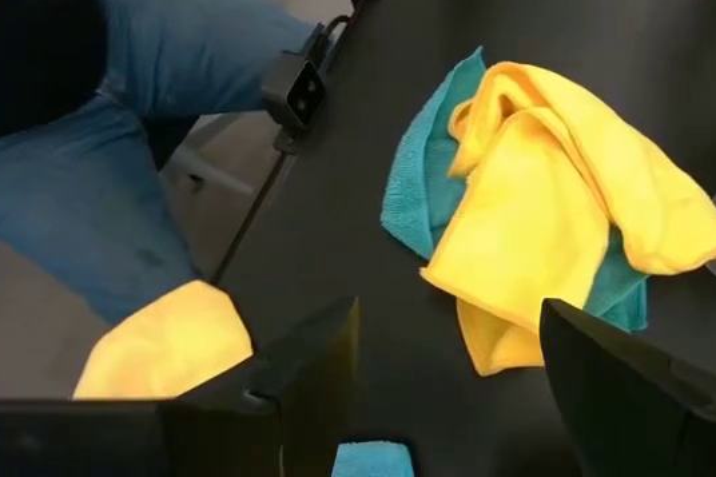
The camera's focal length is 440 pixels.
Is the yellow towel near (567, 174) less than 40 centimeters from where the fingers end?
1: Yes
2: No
1
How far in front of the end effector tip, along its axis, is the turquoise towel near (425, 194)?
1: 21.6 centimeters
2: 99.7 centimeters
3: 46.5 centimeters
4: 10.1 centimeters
1
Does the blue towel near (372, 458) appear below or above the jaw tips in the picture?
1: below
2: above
1
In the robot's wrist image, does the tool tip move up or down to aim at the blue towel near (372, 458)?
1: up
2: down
2
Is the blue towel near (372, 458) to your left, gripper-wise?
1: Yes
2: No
1
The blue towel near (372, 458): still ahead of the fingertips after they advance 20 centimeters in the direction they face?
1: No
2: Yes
1
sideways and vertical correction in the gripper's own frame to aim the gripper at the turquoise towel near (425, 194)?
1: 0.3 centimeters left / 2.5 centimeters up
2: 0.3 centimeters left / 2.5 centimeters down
2
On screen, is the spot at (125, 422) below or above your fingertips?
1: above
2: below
2
